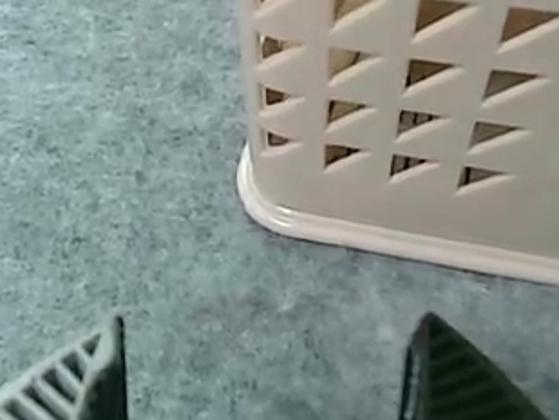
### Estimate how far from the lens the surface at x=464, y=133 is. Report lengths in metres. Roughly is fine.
0.16 metres

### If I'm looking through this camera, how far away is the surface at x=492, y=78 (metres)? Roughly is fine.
0.15 metres

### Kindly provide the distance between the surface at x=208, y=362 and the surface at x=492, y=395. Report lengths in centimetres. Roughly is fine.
9 centimetres

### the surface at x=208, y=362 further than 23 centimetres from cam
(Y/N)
N

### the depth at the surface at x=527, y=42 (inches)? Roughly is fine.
6 inches

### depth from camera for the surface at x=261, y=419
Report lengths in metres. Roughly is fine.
0.18 metres

